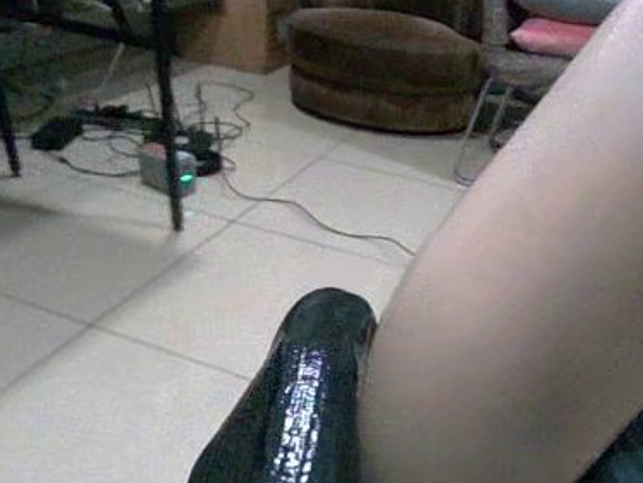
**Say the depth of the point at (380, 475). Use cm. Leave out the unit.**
6.5

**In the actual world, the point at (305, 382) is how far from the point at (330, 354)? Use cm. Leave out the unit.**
0.5

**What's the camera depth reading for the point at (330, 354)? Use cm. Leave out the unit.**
6.9

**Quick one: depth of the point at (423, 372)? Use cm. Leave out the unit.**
6.1

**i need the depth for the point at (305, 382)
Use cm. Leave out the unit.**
6.4

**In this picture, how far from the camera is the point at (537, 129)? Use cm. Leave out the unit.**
5.9

